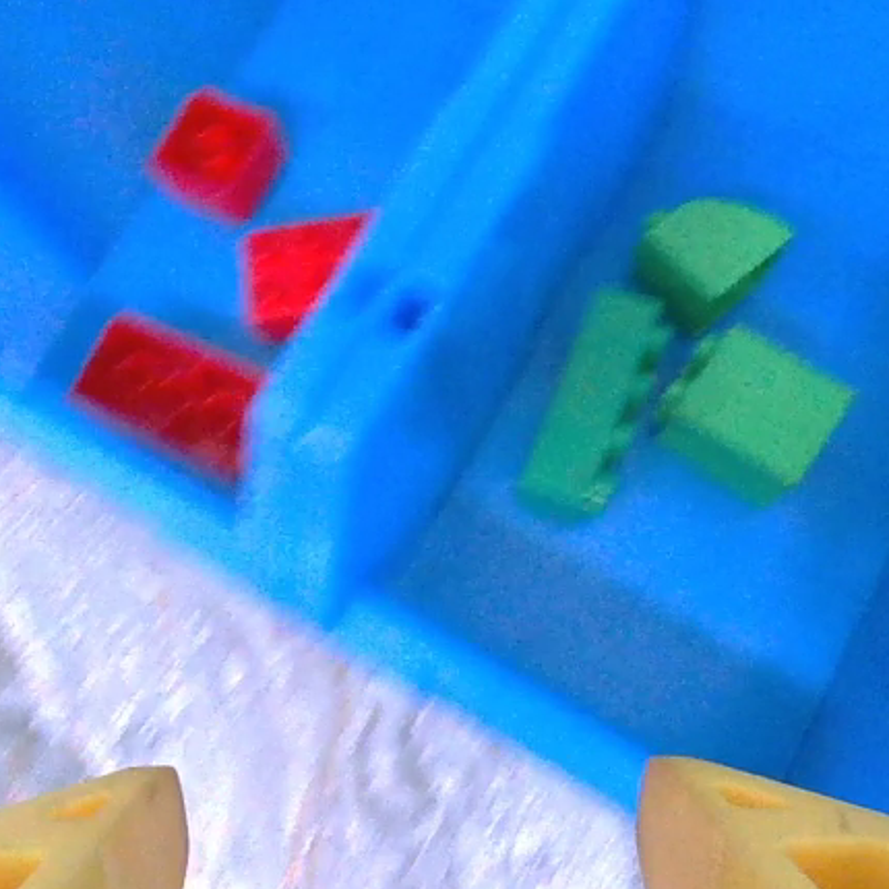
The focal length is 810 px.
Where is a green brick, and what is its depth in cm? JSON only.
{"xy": [753, 412], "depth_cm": 22.1}
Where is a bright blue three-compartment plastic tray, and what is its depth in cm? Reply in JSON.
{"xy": [852, 639], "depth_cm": 23.5}
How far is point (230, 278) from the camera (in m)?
0.284
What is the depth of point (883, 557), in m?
0.239
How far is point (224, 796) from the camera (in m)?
0.251
